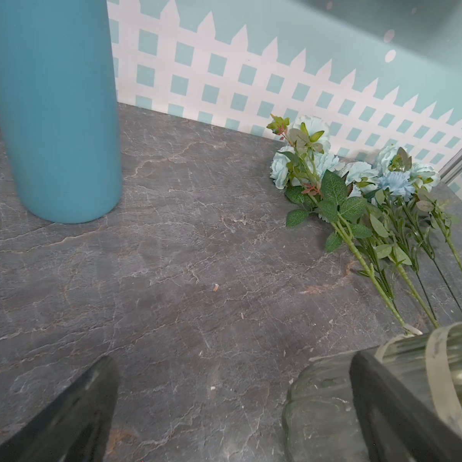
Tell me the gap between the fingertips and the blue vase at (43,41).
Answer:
Measured at the fingertips, my distance to the blue vase is 20.9 centimetres.
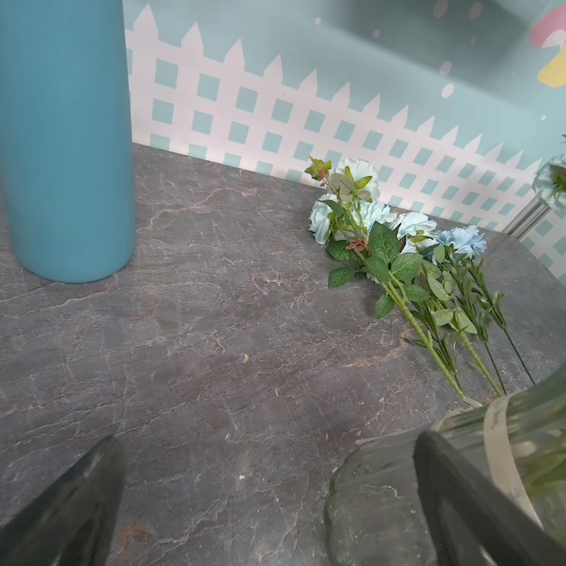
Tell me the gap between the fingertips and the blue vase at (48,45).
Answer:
Measured at the fingertips, my distance to the blue vase is 21.4 centimetres.
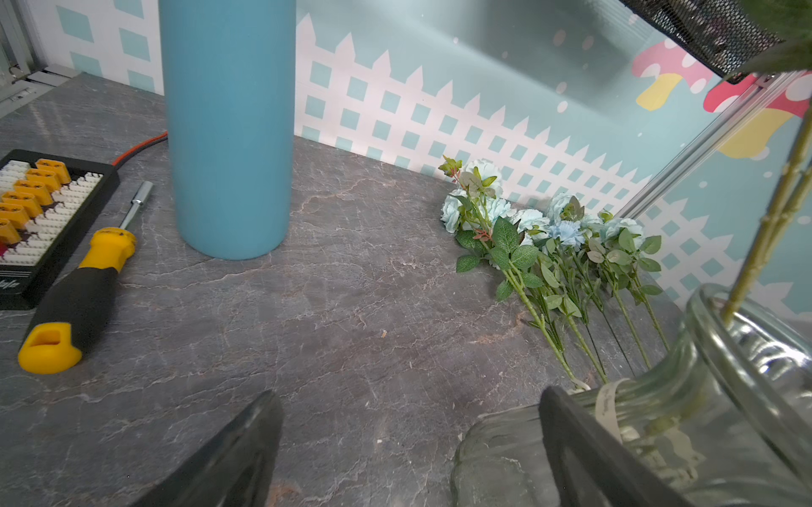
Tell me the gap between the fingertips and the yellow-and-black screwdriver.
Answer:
Measured at the fingertips, my distance to the yellow-and-black screwdriver is 23.1 centimetres.
